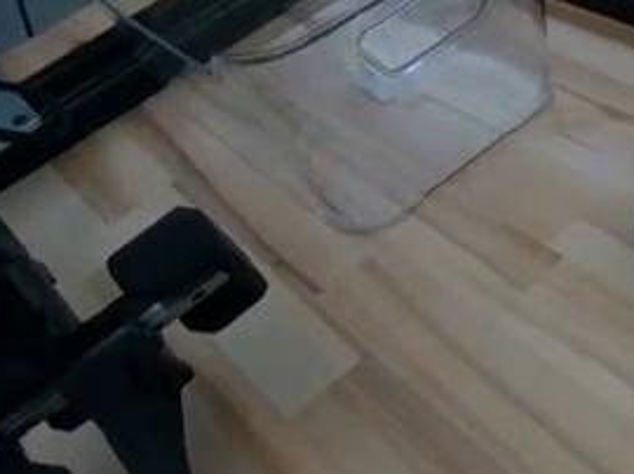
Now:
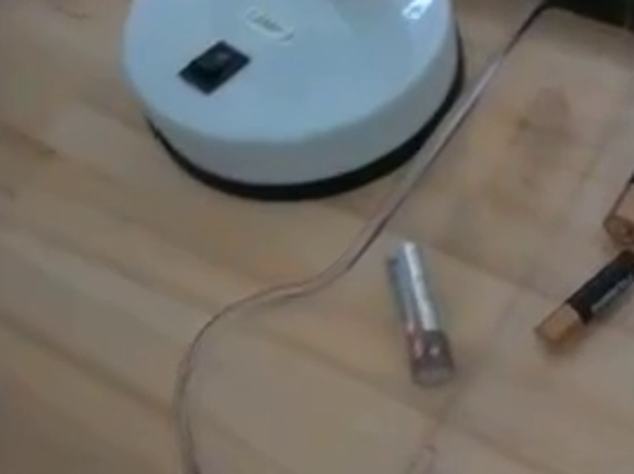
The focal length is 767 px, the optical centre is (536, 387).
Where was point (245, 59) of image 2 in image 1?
out of view
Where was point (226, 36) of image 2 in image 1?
out of view
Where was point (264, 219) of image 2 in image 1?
out of view
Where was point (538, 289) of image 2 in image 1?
out of view
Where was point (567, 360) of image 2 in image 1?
out of view
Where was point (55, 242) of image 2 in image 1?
[556, 334]
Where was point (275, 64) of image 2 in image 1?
out of view
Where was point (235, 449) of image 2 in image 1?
out of view
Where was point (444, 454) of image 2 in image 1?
out of view
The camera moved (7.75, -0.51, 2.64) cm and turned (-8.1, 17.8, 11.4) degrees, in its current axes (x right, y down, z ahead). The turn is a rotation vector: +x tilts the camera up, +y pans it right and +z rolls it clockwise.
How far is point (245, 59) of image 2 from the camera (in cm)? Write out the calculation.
Match in image 1: out of view, so can't triangulate
Estimated depth ≈ 27.1 cm
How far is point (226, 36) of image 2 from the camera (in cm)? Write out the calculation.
Match in image 1: out of view, so can't triangulate
Estimated depth ≈ 27.7 cm
